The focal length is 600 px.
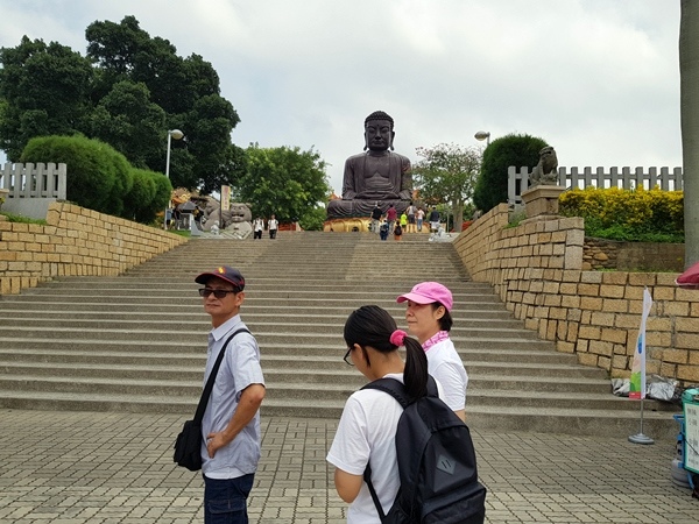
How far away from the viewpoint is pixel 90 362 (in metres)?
8.57

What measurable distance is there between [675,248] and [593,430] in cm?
432

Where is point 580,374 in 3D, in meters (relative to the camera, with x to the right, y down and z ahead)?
(3.10, 1.51, 8.04)

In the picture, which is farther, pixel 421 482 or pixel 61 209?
pixel 61 209

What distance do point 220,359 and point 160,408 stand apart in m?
5.06

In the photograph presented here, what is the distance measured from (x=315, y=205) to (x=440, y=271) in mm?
35738

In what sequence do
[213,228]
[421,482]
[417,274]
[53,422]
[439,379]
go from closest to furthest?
[421,482], [439,379], [53,422], [417,274], [213,228]

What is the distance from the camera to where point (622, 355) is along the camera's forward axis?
25.6 feet

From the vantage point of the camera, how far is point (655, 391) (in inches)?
282

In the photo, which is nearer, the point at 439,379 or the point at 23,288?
the point at 439,379

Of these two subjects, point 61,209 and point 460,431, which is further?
point 61,209

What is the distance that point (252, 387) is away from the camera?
8.18 ft

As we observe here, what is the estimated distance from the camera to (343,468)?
180 centimetres

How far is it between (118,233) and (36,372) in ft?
26.0

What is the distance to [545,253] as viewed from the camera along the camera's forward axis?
9570 mm

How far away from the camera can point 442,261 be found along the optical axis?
16.1 m

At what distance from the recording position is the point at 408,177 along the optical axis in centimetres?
2817

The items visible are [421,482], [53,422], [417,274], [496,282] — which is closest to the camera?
[421,482]

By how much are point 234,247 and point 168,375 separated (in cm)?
1072

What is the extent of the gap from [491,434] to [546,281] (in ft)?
11.7

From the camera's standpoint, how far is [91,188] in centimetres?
1512

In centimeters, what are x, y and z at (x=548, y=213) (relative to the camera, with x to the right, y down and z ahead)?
(346, -84, 1045)

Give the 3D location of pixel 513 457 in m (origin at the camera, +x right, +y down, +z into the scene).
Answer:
(1.55, 1.85, 5.68)
